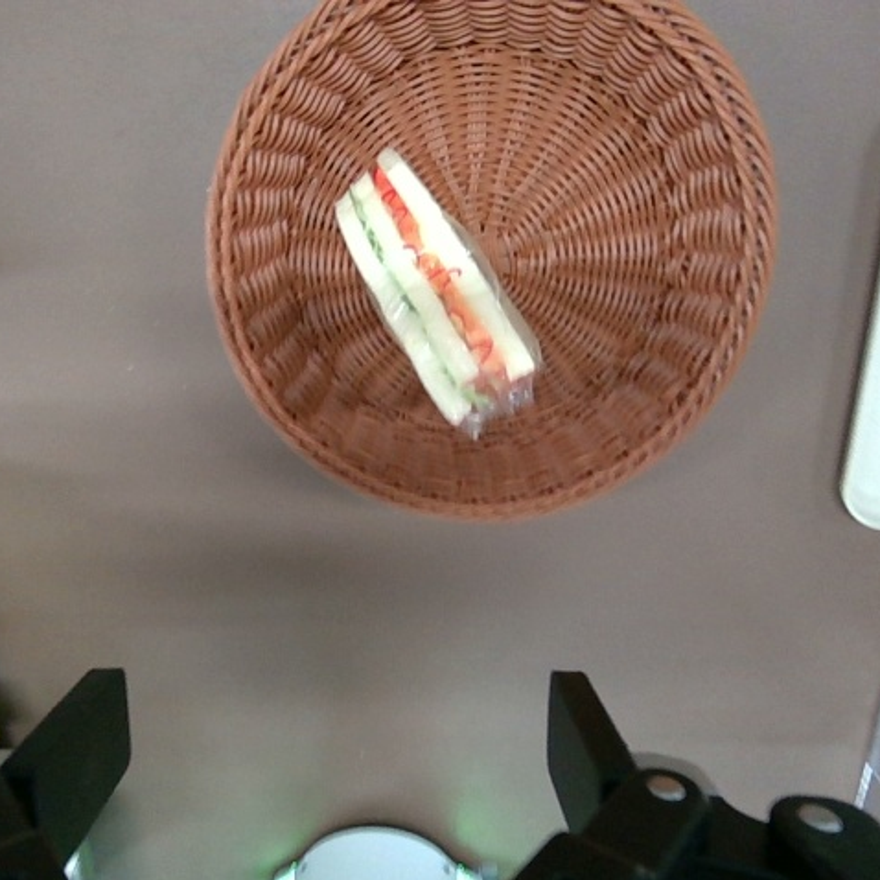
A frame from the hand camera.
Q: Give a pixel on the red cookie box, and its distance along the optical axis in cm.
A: I can't spot any red cookie box.
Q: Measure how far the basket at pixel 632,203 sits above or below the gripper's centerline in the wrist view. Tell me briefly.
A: Looks like 14.8 cm up.
